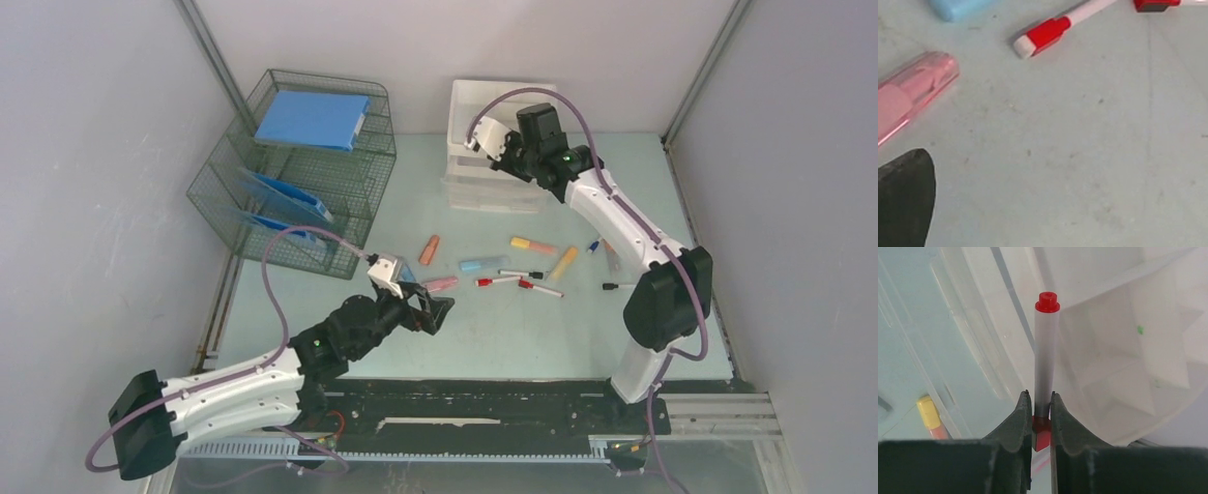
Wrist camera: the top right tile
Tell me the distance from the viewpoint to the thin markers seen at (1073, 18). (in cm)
35.3 cm
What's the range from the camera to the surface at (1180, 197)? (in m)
0.336 m
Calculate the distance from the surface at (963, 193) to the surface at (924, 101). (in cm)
5.3 cm
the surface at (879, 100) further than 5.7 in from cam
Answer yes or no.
Yes
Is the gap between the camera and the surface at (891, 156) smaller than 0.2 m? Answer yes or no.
No
